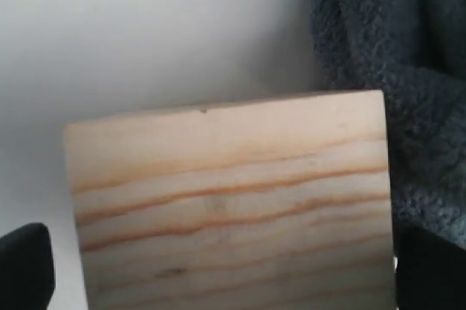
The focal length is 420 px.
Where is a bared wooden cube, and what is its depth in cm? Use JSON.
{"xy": [229, 229], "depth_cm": 10.4}
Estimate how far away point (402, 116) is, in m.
0.112
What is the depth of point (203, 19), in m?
0.174
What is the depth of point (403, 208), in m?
0.124
